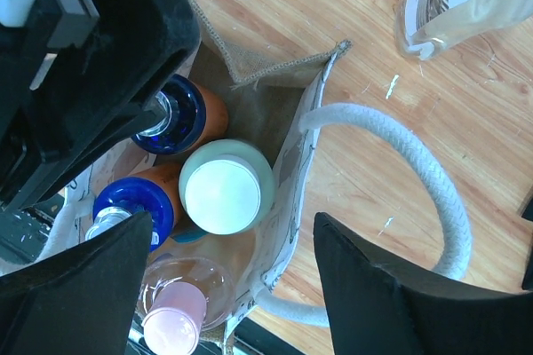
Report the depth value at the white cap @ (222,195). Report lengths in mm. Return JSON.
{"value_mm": 212}
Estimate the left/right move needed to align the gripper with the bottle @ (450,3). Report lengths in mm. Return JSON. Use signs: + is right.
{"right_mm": 155}
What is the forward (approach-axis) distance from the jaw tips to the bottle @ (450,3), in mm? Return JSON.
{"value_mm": 175}
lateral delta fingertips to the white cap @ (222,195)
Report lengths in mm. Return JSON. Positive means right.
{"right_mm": -8}
